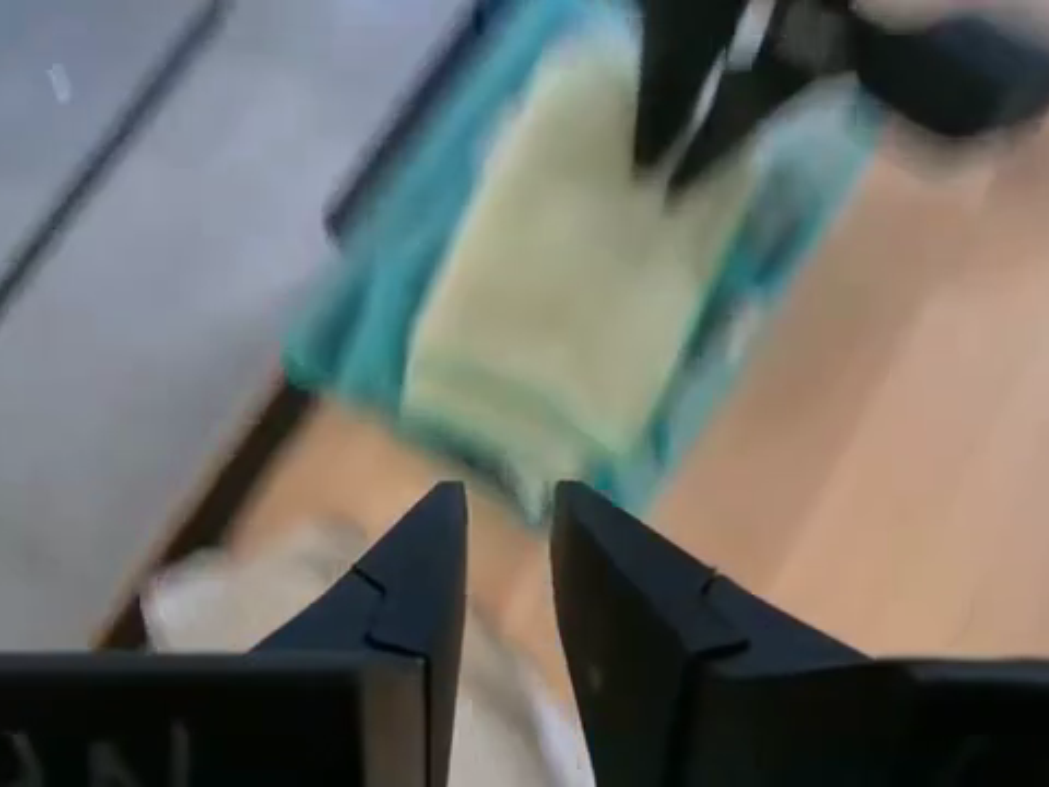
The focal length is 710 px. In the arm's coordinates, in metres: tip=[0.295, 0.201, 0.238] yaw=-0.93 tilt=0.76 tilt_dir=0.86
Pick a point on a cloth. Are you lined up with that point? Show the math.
Cloth: pixel (221, 600)
Where the gripper would land, going straight down: (574, 635)
Gap right in the picture ≈ -0.177 m
Gap up in the picture ≈ 0.020 m
Picture right, in the arm's axes = (cos(yaw), sin(yaw)) = (cos(-0.93), sin(-0.93)) = (0.598, -0.802)
Picture up, in the arm's axes = (-sin(yaw), cos(yaw)) = (0.802, 0.598)
Move = gap right × picture right + gap up × picture up = -0.177 × (0.598, -0.802) + 0.020 × (0.802, 0.598) = (-0.090, 0.154) m
New position = tip + move = (0.295, 0.201) + (-0.090, 0.154) = (0.205, 0.355) m
Distance to move = √((-0.090)² + 0.154²) = 0.178 m
Lined up (within 0.02 m)? 0.178 ≥ 0.02, so no
